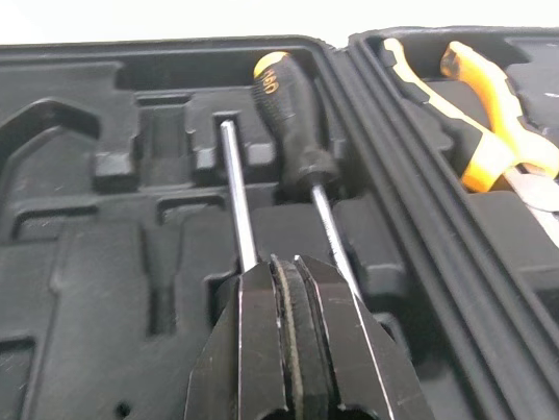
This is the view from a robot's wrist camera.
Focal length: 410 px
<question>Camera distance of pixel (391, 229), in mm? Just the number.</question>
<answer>124</answer>
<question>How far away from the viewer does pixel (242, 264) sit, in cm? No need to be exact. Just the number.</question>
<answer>12</answer>
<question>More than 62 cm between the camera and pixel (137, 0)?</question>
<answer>no</answer>
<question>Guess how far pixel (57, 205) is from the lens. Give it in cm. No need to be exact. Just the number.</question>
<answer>13</answer>
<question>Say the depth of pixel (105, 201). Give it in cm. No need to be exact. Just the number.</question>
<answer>14</answer>
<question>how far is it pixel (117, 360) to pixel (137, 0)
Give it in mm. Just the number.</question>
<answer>257</answer>
